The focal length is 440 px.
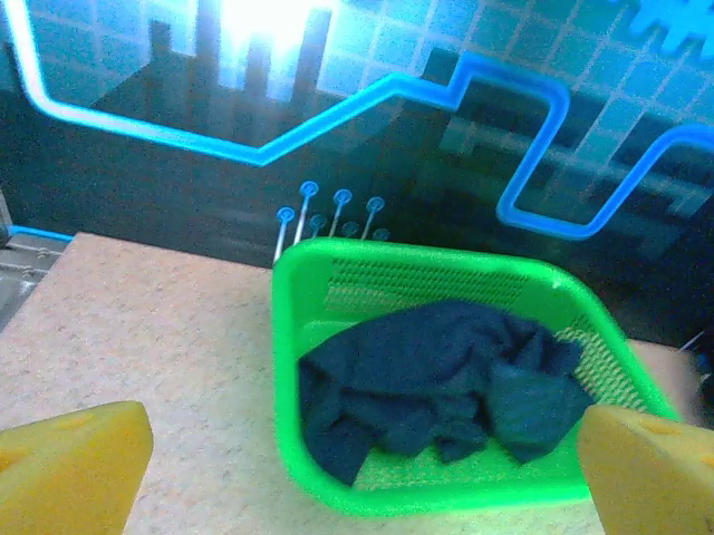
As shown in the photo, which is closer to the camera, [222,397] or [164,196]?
[222,397]

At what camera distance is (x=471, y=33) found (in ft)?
1.178

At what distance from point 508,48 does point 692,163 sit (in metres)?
0.240

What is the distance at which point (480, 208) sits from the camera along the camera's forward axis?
47.6 cm

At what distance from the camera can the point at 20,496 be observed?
2.38 inches

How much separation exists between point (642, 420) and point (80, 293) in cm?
48.6

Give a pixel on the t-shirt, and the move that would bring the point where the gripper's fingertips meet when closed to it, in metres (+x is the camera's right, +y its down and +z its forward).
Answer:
(435, 369), offset (0.072, 0.061, 0.310)

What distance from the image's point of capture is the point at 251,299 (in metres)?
0.491

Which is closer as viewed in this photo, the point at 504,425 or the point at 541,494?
the point at 541,494

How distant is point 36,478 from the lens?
0.207 ft

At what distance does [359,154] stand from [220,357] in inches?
9.61

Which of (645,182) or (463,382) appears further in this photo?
(645,182)

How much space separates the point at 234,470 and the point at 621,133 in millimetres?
471

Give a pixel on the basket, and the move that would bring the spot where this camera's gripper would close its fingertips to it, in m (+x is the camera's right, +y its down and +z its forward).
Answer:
[288,336], offset (-0.057, 0.022, 0.260)

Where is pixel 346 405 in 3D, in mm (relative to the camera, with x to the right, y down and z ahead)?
(-9, 123, 387)

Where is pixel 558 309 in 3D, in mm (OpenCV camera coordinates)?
(243, 51, 522)

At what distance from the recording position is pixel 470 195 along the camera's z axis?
1.526ft

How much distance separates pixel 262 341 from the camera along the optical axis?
0.454 meters

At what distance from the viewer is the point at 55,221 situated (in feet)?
1.592
